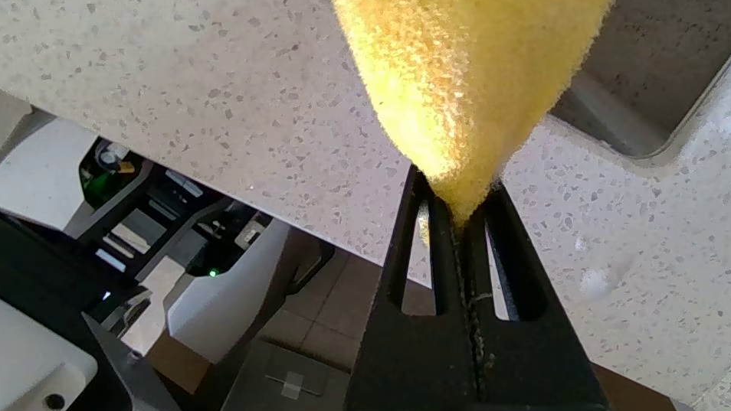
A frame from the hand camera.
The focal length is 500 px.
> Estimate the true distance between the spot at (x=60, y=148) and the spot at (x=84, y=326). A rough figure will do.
729 millimetres.
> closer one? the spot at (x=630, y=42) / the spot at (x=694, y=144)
The spot at (x=694, y=144).
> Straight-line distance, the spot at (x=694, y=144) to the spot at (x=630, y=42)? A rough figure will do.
104 millimetres.
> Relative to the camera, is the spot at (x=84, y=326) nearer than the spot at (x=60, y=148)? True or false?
True.
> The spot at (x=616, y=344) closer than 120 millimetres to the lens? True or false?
False.
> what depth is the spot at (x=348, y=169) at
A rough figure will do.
232 millimetres.
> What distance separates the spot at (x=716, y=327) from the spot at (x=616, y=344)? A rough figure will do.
51 millimetres.
